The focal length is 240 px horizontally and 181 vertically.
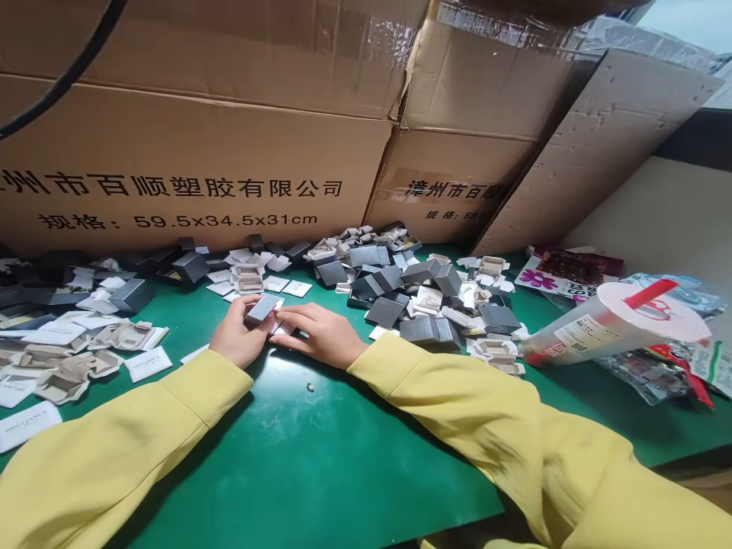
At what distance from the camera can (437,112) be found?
0.371 m

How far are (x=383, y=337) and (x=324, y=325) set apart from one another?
0.283ft

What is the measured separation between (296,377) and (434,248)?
54.9cm

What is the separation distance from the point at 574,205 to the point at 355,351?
69.0 centimetres

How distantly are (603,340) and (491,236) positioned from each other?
367 mm

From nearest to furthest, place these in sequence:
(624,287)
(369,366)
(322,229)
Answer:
(369,366), (624,287), (322,229)

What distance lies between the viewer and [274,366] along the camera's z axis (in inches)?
11.99

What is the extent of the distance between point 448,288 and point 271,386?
11.83 inches

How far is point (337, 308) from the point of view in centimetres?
40.9

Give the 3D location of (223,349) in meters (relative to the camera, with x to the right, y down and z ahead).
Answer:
(-0.156, 0.109, 0.247)

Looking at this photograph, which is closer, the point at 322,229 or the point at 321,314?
the point at 321,314

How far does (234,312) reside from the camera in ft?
0.933

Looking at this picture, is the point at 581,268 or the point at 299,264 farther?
the point at 581,268

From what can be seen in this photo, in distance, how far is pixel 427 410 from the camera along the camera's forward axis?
26.6cm

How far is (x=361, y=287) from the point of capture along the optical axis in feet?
1.399

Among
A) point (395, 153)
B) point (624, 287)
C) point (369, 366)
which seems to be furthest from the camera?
point (395, 153)

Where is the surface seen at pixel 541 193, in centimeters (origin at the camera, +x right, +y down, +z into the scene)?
(36.0, -22.3, 55.5)

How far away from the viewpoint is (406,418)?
292 millimetres

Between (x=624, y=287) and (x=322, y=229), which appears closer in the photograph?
(x=624, y=287)

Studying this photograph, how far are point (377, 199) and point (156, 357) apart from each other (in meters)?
0.486

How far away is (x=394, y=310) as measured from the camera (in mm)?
388

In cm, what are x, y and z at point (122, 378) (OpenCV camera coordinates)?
(-28.2, 16.0, 24.8)

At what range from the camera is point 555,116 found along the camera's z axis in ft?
1.446
